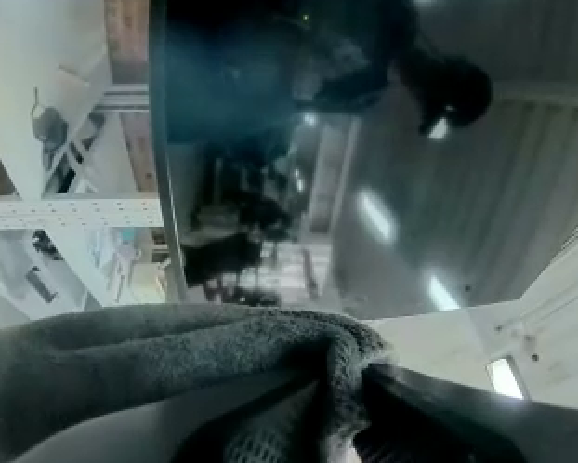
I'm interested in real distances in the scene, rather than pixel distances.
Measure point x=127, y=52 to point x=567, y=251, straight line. 2.54 meters
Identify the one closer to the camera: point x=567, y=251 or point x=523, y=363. Point x=567, y=251
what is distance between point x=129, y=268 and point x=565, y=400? 2.77 meters
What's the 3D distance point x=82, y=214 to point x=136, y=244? 0.73 meters
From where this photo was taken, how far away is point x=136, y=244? 1.38 meters
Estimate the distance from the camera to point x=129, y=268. 1.29 meters
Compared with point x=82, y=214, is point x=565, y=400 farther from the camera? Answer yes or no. Yes
